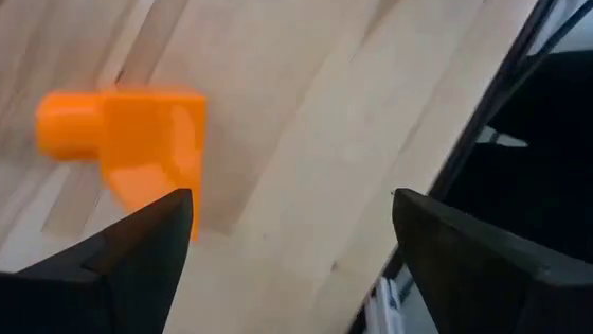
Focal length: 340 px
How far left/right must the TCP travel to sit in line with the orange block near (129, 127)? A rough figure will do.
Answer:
Approximately 6 cm to the left.
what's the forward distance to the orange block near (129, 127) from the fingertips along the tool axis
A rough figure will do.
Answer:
About 2 cm, forward only.
